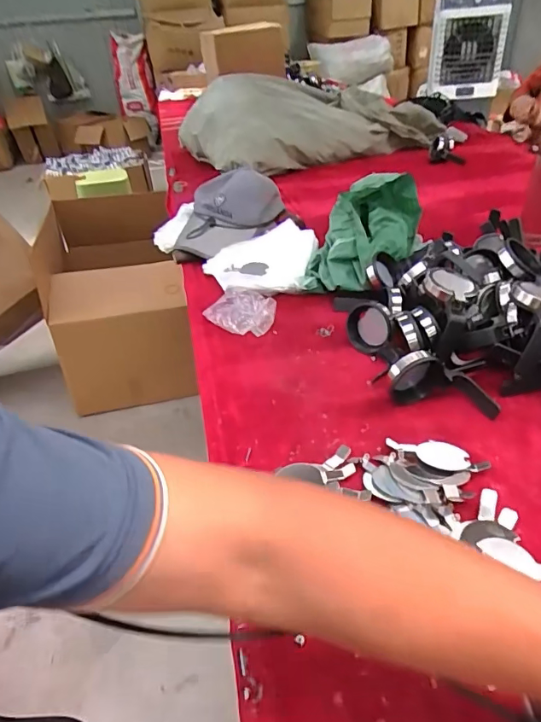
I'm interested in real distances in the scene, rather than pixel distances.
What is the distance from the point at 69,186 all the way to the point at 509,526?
8.669 feet

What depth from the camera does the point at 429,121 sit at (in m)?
1.644

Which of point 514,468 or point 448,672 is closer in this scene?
point 448,672

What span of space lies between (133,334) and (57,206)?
61.9 cm

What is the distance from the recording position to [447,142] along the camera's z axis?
1476 mm

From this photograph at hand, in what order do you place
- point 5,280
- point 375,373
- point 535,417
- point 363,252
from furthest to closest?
point 5,280 > point 363,252 > point 375,373 > point 535,417

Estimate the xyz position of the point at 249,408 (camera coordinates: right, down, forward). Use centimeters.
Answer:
(-2.5, 5.7, 58.5)

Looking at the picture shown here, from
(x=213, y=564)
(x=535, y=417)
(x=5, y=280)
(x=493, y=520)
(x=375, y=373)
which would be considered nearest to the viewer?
(x=213, y=564)

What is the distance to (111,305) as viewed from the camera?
144.6 centimetres

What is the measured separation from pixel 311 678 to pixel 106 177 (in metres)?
2.516

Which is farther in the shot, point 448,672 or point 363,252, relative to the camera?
point 363,252

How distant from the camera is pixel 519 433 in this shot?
533 millimetres

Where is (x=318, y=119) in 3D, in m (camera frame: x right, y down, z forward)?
(0.123, -0.619, 1.243)

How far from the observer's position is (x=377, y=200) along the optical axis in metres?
0.840

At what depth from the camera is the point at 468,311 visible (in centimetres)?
62.7

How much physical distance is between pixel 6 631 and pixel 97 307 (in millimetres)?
848

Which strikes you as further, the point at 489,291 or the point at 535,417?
the point at 489,291

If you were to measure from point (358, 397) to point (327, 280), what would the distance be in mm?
251

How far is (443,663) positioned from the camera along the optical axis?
0.252m

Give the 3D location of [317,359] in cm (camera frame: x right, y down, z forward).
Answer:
(6.4, -0.2, 65.9)

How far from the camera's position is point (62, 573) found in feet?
0.694

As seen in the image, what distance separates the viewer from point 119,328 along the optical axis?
4.927 ft
